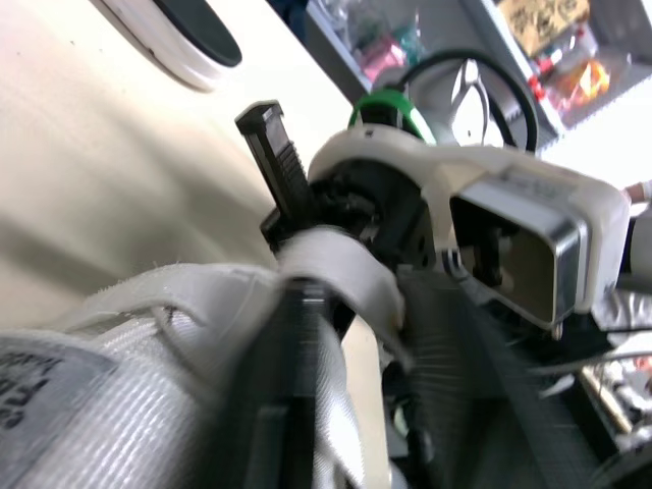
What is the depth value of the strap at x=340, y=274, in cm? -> 8.8
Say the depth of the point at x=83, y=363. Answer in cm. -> 6.6
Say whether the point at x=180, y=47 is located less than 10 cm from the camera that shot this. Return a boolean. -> False
